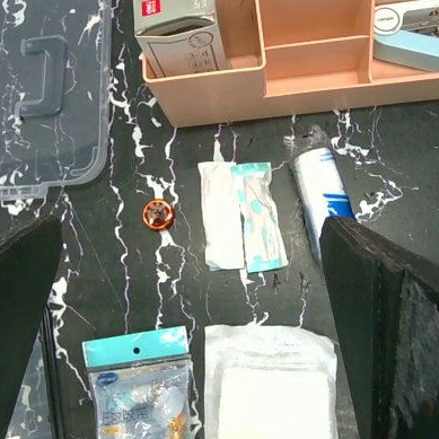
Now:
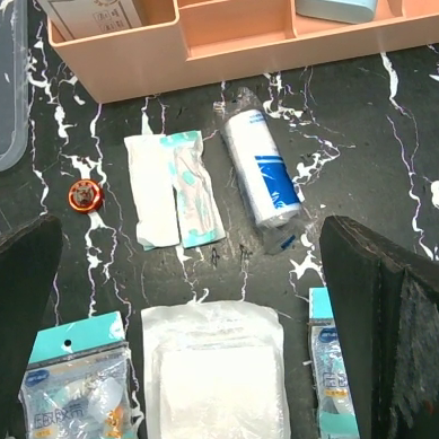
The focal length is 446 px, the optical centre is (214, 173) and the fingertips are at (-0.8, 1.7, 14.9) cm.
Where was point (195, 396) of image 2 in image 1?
[250, 412]
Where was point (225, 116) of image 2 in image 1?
[294, 150]
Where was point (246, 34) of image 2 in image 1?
[321, 72]
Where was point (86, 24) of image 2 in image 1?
[177, 62]
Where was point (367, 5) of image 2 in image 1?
out of view
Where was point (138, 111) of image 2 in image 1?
[211, 137]
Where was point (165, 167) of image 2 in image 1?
[234, 194]
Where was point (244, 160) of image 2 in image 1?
[312, 196]
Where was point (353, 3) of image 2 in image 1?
[430, 54]
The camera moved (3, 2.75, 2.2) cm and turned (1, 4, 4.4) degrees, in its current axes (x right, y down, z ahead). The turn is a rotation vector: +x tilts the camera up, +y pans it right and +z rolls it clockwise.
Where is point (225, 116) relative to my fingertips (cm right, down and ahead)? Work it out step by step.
Match in image 1: (294, 150)
Lens distortion: small
With the camera's turn undone = (294, 150) rotated by (-1, -4, -4.4) degrees = (261, 153)
Disparity in y = 153 − 116 = 37 px
Pixels from centre = 153 − 173 = -20 px
Depth = (focal length × move down − pixels from centre × move ahead) ÷ disparity = (446 × 2.75 − (-20) × 2.2) ÷ 37 = (1226.5 − (-44)) ÷ 37 = 1270.5 ÷ 37 = 34.3 cm
Right of the camera = (x − centre x) × depth ÷ focal length = (225 − 214) × 34.3 ÷ 446 = 0.8 cm
Down from the camera = (y − centre y) × depth ÷ focal length = (116 − 173) × 34.3 ÷ 446 = -4.4 cm
Offset = (right, down, depth) − fingertips = (0.8, -4.4, 34.3) − (-0.8, 1.7, 14.9) = (1.6, -6.1, 19.4) cm
Between the fingers? no
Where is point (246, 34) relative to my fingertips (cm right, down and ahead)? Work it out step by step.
Match in image 1: (321, 72)
Lens distortion: small
With the camera's turn undone = (321, 72) rotated by (-1, -4, -4.4) degrees = (281, 75)
Disparity in y = 75 − 34 = 41 px
Pixels from centre = 75 − 173 = -98 px
Depth = (focal length × move down − pixels from centre × move ahead) ÷ disparity = (446 × 2.75 − (-98) × 2.2) ÷ 41 = (1226.5 − (-215.6)) ÷ 41 = 1442.1 ÷ 41 = 35.2 cm
Right of the camera = (x − centre x) × depth ÷ focal length = (246 − 214) × 35.2 ÷ 446 = 2.5 cm
Down from the camera = (y − centre y) × depth ÷ focal length = (34 − 173) × 35.2 ÷ 446 = -11.0 cm
Offset = (right, down, depth) − fingertips = (2.5, -11.0, 35.2) − (-0.8, 1.7, 14.9) = (3.3, -12.7, 20.3) cm
Between the fingers? no
